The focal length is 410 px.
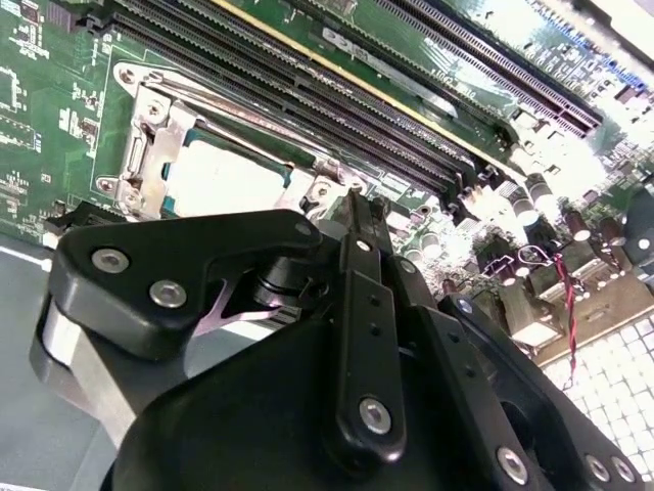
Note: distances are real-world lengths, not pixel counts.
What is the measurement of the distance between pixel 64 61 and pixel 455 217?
0.152 metres

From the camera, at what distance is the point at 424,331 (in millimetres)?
93

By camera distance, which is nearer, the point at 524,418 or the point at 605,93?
the point at 524,418

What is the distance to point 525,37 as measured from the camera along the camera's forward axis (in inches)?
4.91

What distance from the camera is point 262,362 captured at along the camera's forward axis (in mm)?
73

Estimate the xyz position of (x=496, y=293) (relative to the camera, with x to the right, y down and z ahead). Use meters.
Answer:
(0.088, 0.026, 0.207)

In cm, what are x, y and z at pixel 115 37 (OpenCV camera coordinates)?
(-7.0, -6.9, 13.3)

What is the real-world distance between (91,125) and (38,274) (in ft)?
0.313

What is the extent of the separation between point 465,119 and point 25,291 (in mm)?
213

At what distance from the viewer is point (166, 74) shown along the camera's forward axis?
14.0 cm

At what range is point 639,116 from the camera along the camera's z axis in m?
0.140

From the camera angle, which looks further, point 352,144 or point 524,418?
point 352,144

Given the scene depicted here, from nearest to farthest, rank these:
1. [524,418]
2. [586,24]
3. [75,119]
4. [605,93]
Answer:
[586,24]
[524,418]
[605,93]
[75,119]

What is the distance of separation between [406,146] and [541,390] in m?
0.092

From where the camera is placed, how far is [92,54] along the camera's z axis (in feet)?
0.453

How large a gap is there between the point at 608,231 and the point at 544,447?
0.118 m

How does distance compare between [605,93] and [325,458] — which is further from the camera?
[605,93]

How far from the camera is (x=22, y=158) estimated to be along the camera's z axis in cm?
17.1

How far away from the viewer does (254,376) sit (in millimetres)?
69

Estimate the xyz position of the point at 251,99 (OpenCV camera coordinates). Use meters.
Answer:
(-0.026, -0.051, 0.143)

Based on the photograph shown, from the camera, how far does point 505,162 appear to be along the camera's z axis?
12.4 cm

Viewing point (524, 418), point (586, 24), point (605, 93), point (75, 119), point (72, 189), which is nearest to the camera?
point (586, 24)

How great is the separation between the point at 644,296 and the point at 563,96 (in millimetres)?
91
